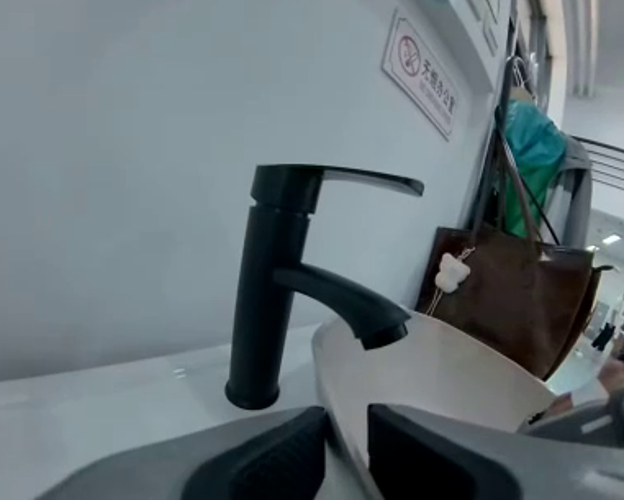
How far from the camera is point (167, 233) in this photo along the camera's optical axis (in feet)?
0.675

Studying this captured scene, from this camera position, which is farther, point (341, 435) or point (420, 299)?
point (420, 299)

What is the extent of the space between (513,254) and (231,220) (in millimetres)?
503

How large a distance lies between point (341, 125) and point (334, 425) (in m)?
0.306

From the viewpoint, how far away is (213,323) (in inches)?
9.84

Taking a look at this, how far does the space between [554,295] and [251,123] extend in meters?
0.526

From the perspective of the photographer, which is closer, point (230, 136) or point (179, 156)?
point (179, 156)

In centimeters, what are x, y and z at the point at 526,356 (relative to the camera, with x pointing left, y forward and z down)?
(-38.9, 32.4, 18.4)

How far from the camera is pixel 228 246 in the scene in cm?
24.5

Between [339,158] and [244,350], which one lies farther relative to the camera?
[339,158]

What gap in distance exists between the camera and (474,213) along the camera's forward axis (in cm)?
53.2

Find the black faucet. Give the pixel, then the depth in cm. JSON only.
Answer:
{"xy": [267, 282], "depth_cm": 14.8}

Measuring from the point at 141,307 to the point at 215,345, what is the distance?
90mm

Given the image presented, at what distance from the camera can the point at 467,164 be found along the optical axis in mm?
517

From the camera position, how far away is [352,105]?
29.5 cm

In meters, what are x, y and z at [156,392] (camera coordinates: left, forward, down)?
(0.126, 0.162, 0.106)

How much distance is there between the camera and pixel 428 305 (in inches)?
19.80

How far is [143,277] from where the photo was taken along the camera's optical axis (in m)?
0.198
